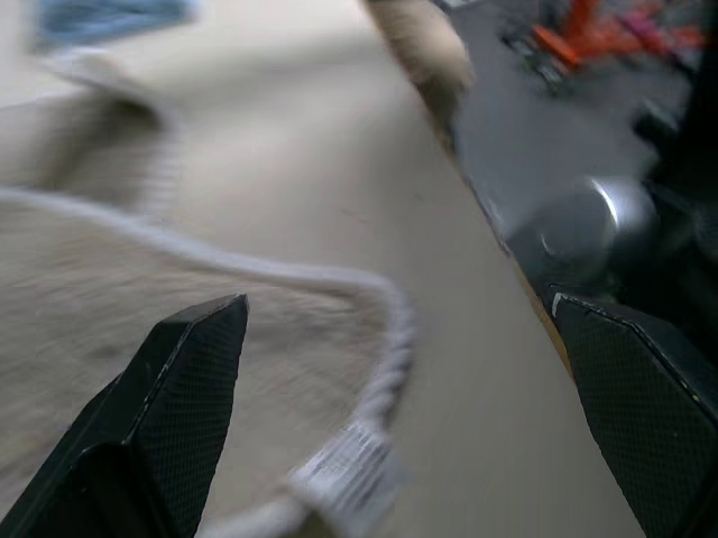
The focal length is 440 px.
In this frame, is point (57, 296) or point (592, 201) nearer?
point (57, 296)

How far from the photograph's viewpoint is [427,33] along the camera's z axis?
0.81m

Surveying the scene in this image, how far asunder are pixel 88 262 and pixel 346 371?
0.13 m

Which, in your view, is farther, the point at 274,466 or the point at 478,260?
the point at 478,260

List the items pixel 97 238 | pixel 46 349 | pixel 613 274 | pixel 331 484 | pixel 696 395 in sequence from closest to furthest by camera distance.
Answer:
pixel 696 395, pixel 331 484, pixel 46 349, pixel 97 238, pixel 613 274

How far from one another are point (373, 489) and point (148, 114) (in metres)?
0.27

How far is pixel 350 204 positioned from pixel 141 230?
100 millimetres

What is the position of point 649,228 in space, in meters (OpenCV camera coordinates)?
(0.211, -0.030, 0.317)

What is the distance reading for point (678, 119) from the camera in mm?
455

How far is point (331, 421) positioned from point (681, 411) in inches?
3.80

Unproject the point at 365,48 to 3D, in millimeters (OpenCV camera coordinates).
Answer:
(5, -165, 328)

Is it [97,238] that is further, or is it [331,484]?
[97,238]

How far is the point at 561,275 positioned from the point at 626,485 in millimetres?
302

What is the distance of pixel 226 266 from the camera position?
18.8cm

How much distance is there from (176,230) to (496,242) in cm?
14.5

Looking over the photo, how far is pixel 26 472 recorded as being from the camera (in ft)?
0.44

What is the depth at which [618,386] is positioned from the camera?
0.08 metres

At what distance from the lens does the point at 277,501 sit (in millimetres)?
122

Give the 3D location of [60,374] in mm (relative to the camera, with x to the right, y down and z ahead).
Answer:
(-108, 38, 156)

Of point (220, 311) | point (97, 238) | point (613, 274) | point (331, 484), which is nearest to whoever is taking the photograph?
point (220, 311)

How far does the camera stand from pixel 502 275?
0.17 meters

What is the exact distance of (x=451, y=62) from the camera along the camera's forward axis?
0.82 metres

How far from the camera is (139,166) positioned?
0.25 metres
